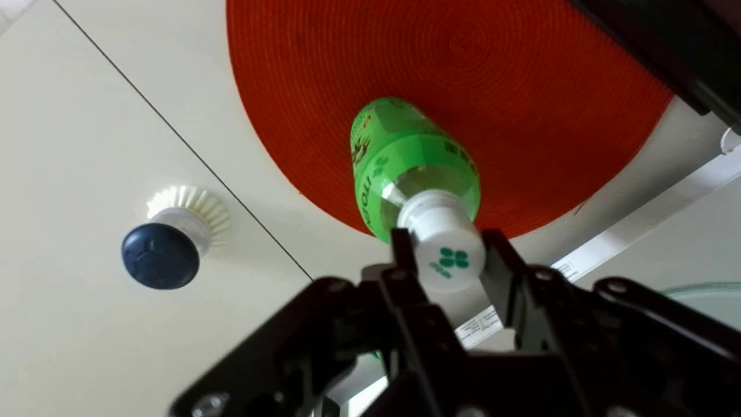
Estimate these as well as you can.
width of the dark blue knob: 55 millimeters.
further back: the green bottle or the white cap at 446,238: The green bottle.
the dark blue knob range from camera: 317 millimeters.
